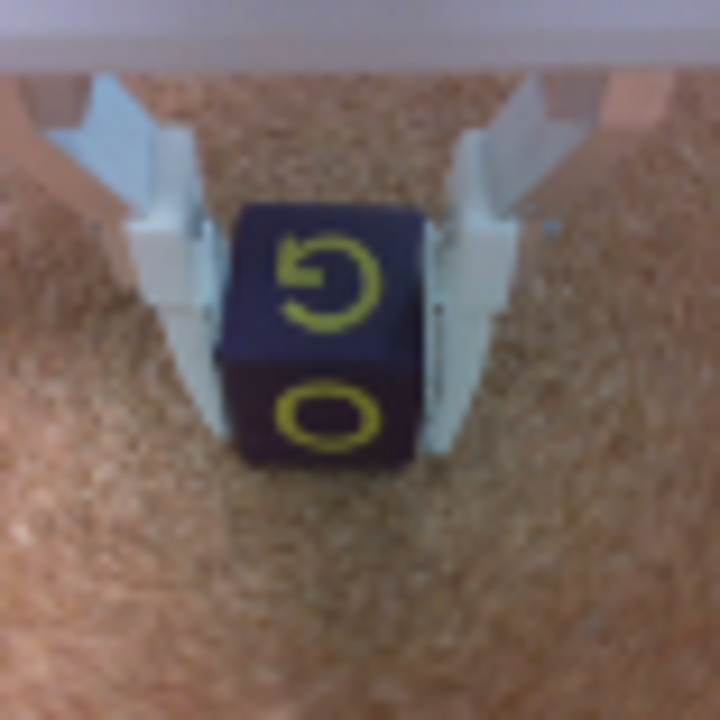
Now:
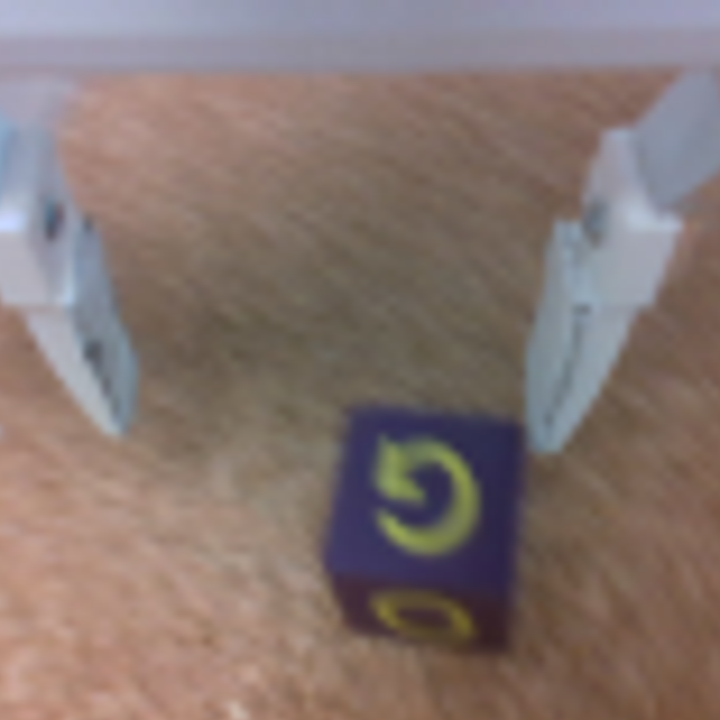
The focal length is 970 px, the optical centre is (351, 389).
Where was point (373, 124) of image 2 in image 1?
out of view
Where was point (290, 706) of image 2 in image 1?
[82, 534]
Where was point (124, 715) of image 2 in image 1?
out of view
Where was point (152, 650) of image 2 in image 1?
out of view
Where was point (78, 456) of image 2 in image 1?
out of view
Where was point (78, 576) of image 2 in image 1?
out of view
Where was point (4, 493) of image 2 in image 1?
out of view
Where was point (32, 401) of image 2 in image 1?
out of view
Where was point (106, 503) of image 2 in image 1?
out of view
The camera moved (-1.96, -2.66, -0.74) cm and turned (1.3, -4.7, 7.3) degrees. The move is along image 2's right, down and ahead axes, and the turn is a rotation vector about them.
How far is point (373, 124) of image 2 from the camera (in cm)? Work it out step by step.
Match in image 1: out of view, so can't triangulate
Depth by eye ≈ 27.8 cm
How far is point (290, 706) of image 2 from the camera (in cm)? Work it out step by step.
Match in image 1: (82, 534)
Lens distortion: small
With the camera's turn undone = (82, 534) rotated by (-1.3, 4.7, -7.3) degrees = (186, 581)
Shift in y = 581 − 706 = -125 px
Pixels from centre = 581 − 389 = 192 px
Depth = (focal length × move down − pixels from centre × move ahead) ÷ shift = (970 × (-2.66) − 192 × (-0.74)) ÷ (-125) = (-2580.2 − (-142.08)) ÷ (-125) = -2438.12 ÷ (-125) = 19.5 cm
